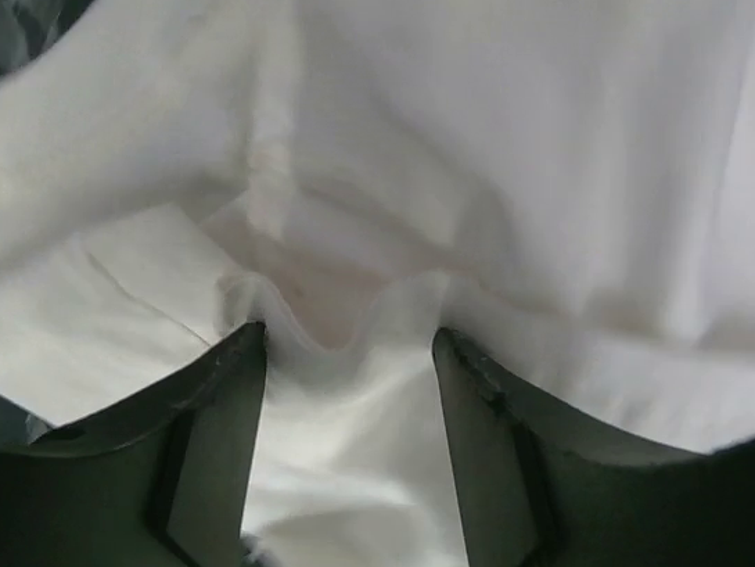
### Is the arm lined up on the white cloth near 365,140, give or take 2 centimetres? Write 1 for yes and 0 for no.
0

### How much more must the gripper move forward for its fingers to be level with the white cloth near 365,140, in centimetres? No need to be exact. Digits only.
3

